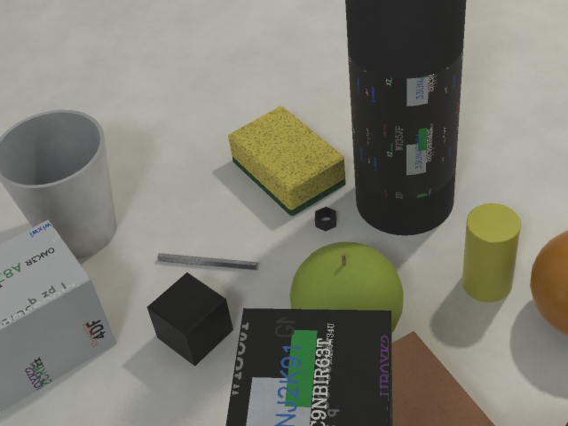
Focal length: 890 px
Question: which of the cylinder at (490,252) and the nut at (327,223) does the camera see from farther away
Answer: nut

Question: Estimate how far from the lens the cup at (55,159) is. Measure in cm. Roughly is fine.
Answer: 69

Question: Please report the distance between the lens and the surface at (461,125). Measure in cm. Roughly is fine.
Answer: 75

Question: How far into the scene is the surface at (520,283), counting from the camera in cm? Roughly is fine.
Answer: 63

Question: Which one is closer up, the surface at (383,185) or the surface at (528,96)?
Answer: surface at (383,185)

